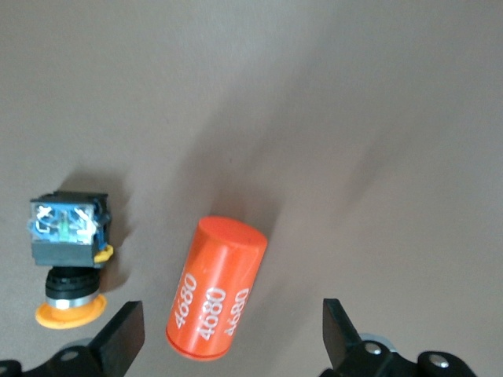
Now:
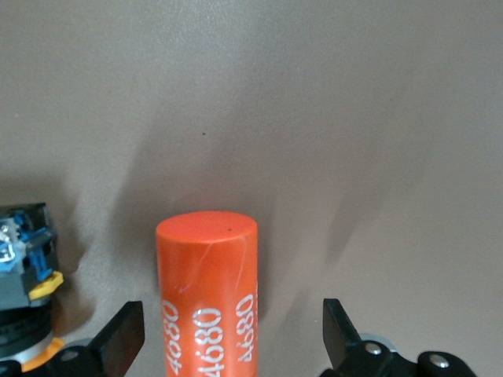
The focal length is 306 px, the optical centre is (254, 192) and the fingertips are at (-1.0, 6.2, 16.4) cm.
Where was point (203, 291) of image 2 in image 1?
[219, 276]
